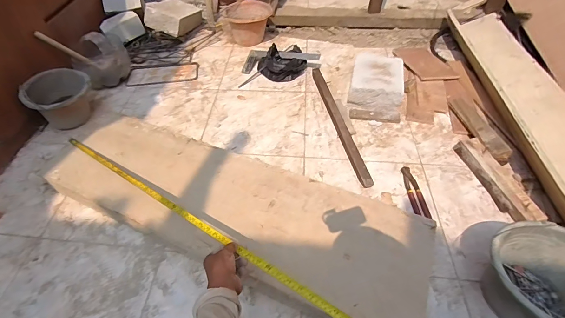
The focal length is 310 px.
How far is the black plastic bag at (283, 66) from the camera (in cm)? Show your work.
Edge pixels: (258, 63), (306, 63)
Real span ≈ 23.0 cm
Apparent span = 306 − 258 = 48 px
Distance = focal length × real span / apparent span = 310 × 23.0 / 48 = 148.5 cm
